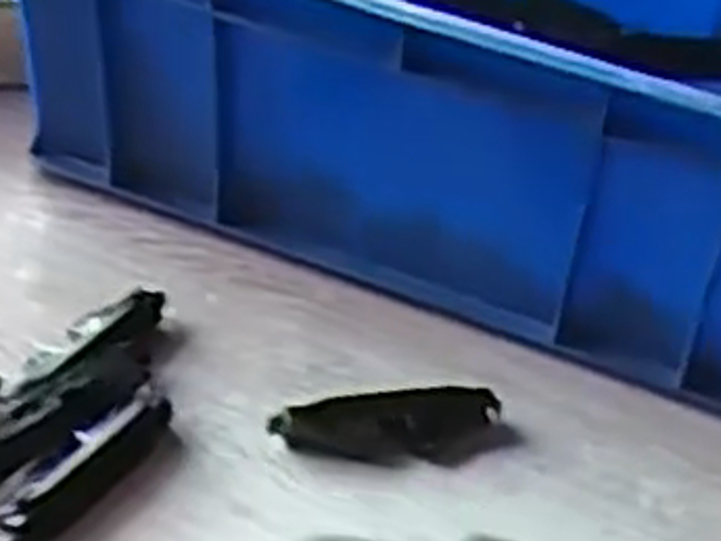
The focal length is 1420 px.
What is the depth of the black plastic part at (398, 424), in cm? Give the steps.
Edge pixels: (267, 429), (501, 413)
Actual span ≈ 8.3 cm
Span in the image = √((501 - 267)² + (429 - 413)²) = 235 px
Distance from the camera = focal length × actual span / span in the image = 1420 × 8.3 / 235 = 50.2 cm
